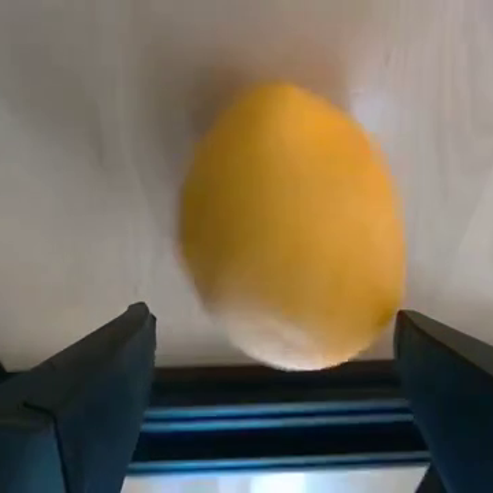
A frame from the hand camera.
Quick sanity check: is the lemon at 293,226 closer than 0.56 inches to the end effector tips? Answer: No.
